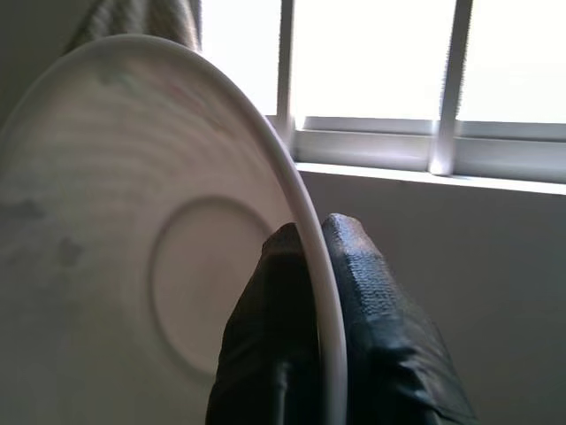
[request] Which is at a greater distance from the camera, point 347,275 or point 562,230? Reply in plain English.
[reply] For point 347,275 versus point 562,230, the deeper object is point 562,230.
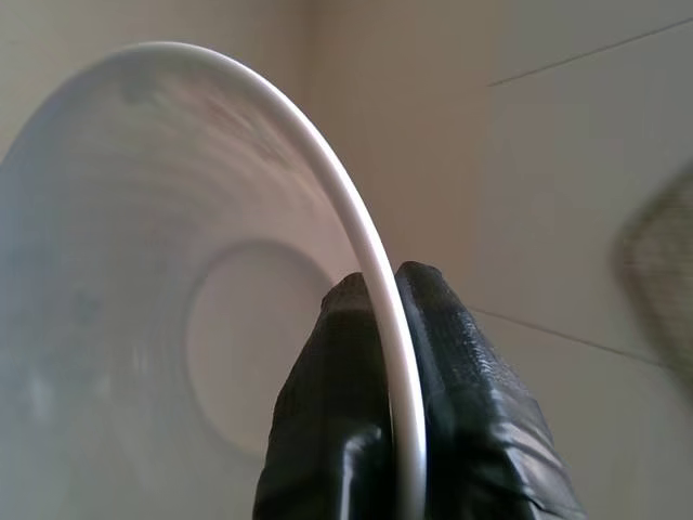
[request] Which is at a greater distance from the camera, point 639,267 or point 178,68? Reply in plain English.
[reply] For point 639,267 versus point 178,68, the deeper object is point 639,267.
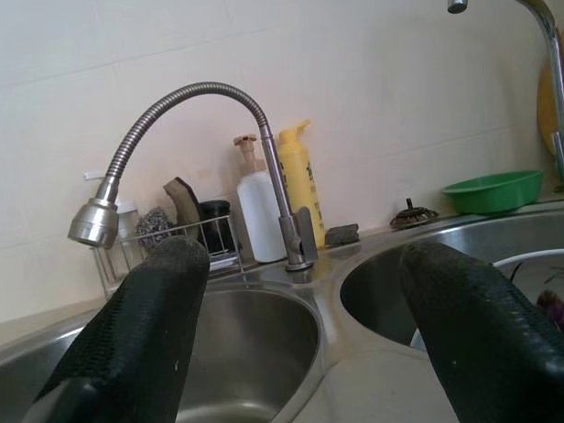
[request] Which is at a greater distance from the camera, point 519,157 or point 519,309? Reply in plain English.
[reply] For point 519,157 versus point 519,309, the deeper object is point 519,157.
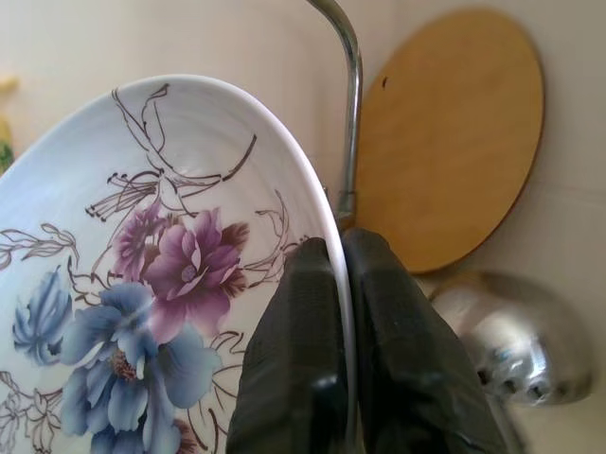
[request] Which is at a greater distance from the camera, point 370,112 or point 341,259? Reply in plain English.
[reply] For point 370,112 versus point 341,259, the deeper object is point 370,112.
